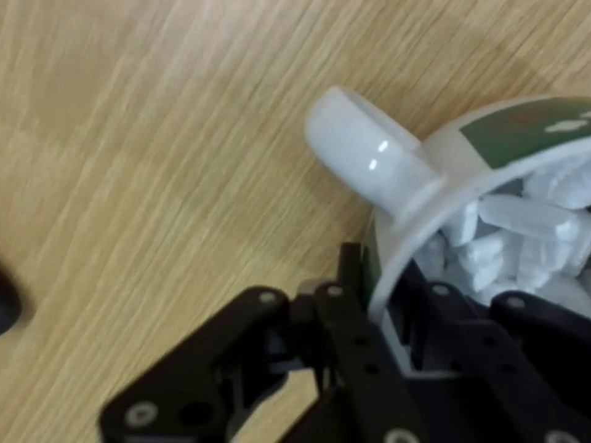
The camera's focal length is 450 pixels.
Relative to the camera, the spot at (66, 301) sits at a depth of 0.24 m.
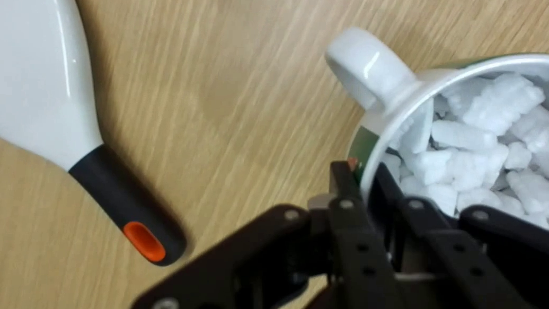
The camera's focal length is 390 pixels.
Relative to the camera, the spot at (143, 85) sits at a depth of 0.29 m.
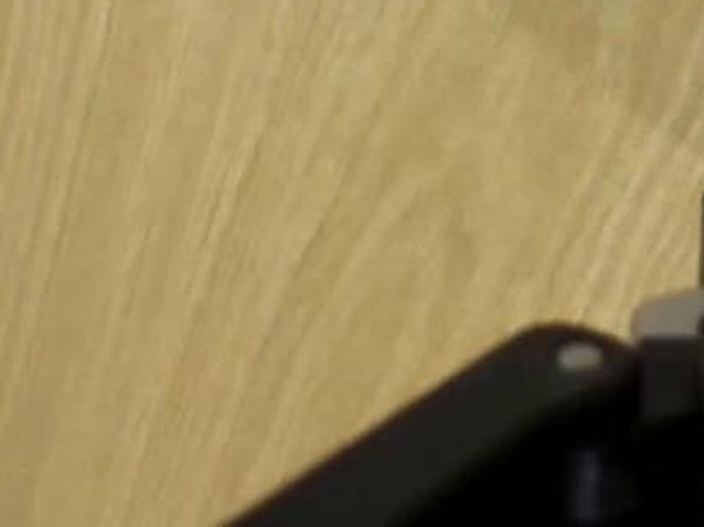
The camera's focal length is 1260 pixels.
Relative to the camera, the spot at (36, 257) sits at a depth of 0.42 m.
